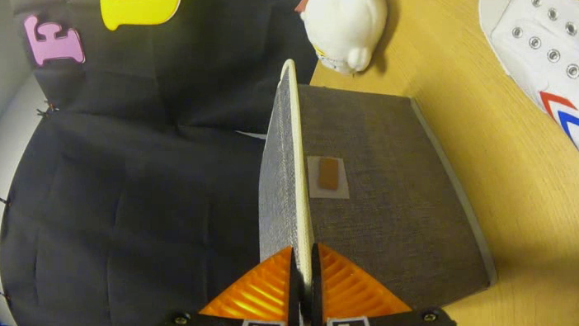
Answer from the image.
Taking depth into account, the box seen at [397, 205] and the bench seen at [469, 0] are 10.2 inches apart.
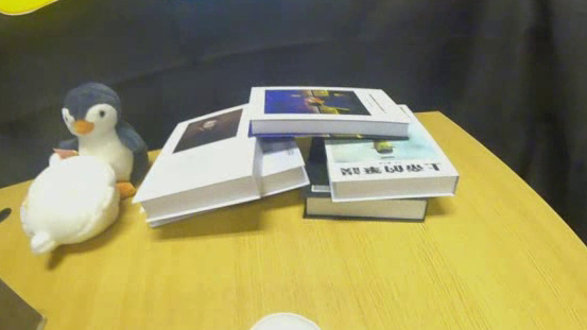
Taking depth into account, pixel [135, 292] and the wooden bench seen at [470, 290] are 15.6 inches apart.
